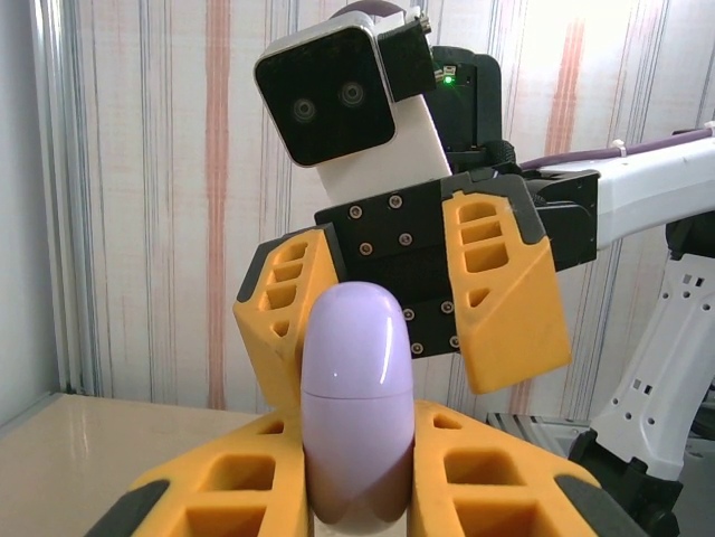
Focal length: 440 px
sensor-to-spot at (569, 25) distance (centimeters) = 62.3
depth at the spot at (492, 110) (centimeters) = 24.2
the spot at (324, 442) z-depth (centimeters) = 7.1
